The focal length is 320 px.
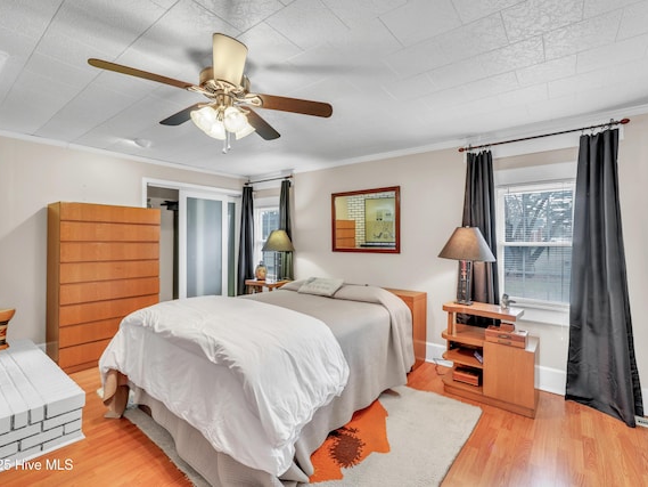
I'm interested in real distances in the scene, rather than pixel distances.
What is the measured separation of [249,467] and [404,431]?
1.18 m

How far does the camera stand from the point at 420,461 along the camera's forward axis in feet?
6.37

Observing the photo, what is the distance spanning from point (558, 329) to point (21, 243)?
17.7 ft

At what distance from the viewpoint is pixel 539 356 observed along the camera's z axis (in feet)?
9.39

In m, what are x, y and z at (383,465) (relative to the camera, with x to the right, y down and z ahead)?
(0.35, 1.32, 1.91)

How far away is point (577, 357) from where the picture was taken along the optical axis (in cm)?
262

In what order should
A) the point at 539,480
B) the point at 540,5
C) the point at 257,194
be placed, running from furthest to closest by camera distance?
the point at 257,194, the point at 539,480, the point at 540,5

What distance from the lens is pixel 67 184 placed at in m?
3.75

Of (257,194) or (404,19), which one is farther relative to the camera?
(257,194)

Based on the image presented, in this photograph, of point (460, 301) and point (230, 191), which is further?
point (230, 191)

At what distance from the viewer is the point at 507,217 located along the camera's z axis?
10.3 feet

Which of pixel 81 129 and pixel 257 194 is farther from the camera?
pixel 257 194

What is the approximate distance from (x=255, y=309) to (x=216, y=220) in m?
3.23

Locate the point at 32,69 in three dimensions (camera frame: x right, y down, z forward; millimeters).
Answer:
(-1849, -1107, 2106)

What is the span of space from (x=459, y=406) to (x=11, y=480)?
2969 mm

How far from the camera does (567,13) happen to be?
4.87 ft

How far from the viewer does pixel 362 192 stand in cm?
408

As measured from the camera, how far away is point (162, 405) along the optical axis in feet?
7.21

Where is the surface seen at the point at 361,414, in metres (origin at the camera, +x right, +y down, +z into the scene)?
(0.29, 1.32, 2.47)

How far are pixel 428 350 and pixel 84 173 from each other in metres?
4.46

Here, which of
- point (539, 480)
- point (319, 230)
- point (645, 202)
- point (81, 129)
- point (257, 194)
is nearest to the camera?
point (539, 480)

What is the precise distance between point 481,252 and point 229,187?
13.2 feet

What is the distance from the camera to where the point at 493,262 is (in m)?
3.07
